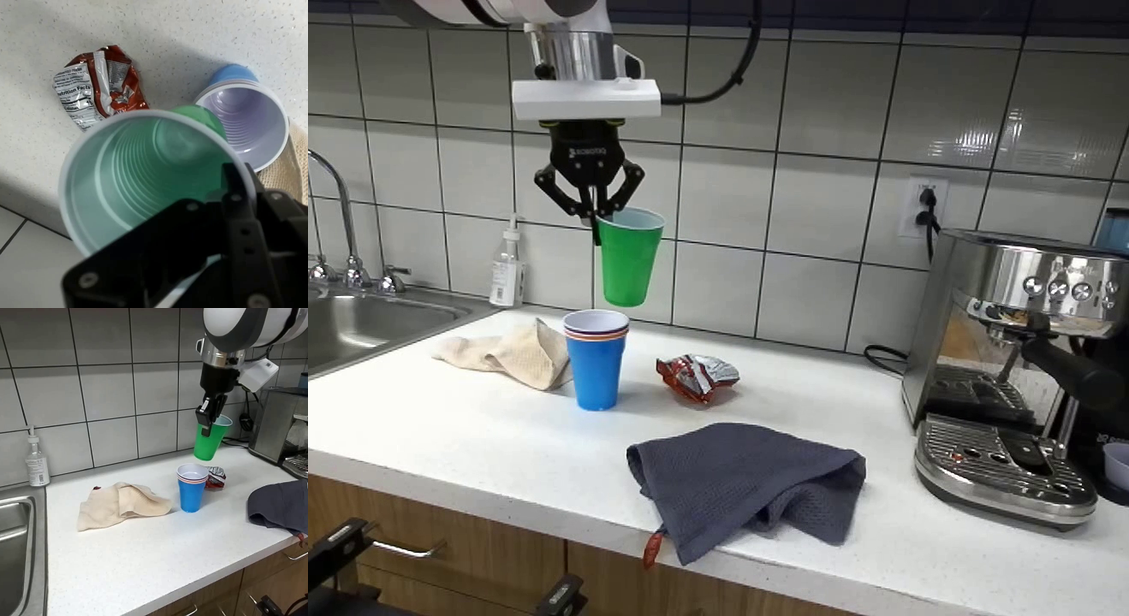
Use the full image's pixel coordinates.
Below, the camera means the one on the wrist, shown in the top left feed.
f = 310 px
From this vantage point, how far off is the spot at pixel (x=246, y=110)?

374 millimeters.

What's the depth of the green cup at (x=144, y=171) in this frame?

230 millimeters.

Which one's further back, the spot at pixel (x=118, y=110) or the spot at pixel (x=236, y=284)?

The spot at pixel (x=118, y=110).

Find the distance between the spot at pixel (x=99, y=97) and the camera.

387 millimeters.

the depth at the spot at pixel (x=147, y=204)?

218 millimeters.

